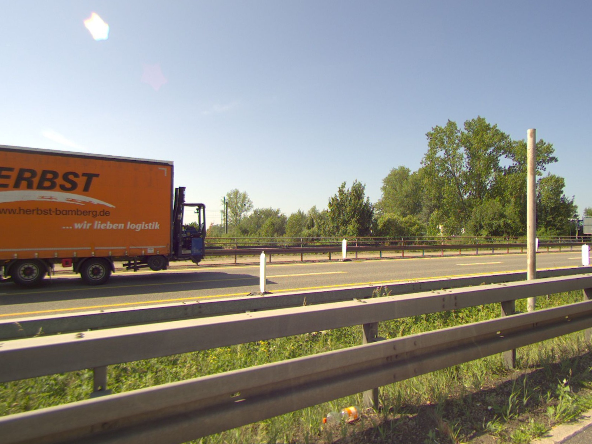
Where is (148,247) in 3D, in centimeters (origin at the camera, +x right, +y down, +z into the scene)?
(-507, 85, 1235)

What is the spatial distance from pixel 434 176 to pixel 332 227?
114ft

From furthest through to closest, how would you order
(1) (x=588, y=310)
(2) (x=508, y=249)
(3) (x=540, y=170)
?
(3) (x=540, y=170), (2) (x=508, y=249), (1) (x=588, y=310)

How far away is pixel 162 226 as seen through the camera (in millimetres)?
12566

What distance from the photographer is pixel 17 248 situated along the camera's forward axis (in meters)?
10.4

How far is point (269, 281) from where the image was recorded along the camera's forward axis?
12.5 metres

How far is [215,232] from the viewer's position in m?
13.9

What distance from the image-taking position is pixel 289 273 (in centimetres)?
1467

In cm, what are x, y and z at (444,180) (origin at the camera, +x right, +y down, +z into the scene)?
(2175, -589, 5422)

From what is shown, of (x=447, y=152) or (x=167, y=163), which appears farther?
(x=447, y=152)

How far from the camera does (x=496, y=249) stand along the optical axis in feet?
99.0

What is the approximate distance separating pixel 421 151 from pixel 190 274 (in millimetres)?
51571

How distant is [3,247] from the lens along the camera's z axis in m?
10.2

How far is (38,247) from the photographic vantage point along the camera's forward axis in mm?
10656

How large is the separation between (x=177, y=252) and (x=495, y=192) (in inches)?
2098

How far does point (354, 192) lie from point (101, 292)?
84.2 ft

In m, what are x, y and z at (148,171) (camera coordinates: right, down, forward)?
(-5.06, -1.65, 12.30)

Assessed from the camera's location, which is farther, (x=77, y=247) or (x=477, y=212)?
(x=477, y=212)

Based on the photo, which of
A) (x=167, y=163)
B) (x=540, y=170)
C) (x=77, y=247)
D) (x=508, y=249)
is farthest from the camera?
(x=540, y=170)

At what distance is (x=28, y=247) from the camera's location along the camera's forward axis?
1055 cm

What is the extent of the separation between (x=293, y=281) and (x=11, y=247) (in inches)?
340

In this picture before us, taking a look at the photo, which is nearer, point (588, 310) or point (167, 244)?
point (588, 310)

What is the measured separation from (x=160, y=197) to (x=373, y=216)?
23382mm
